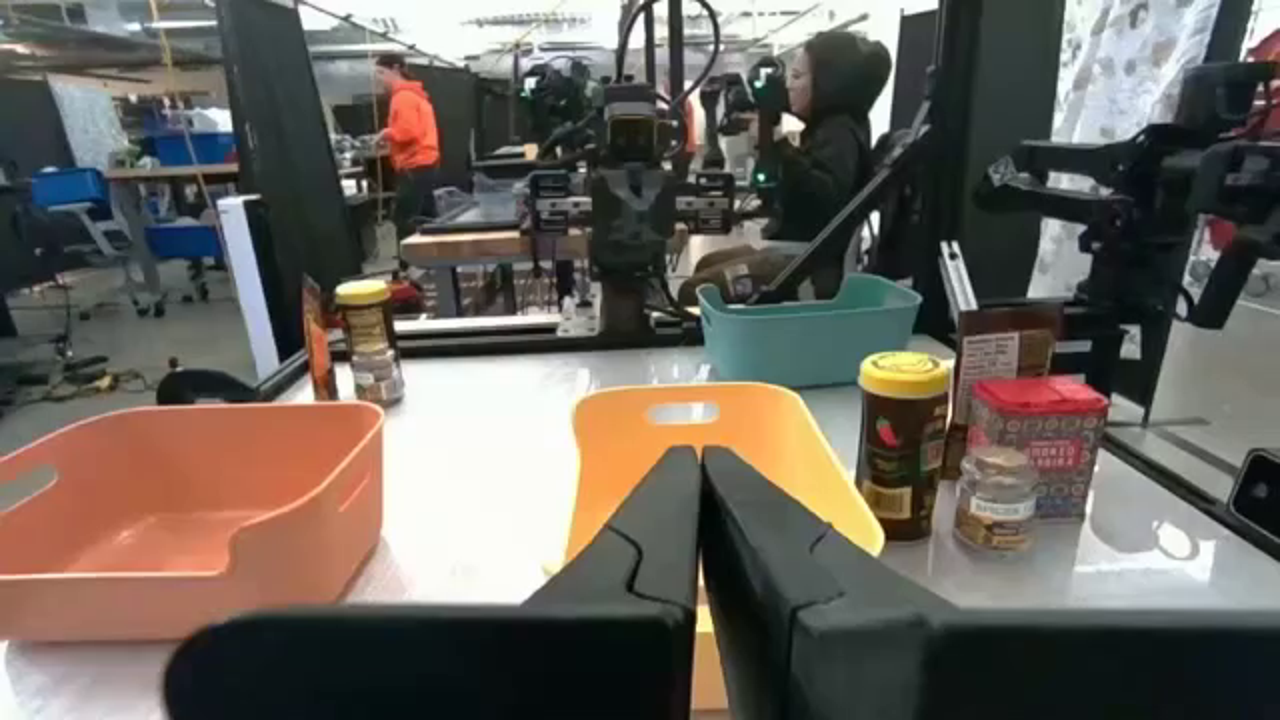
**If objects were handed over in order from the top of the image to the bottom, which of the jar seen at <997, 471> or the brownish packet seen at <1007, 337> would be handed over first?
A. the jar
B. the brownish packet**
B

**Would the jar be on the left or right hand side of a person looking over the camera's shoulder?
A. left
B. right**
B

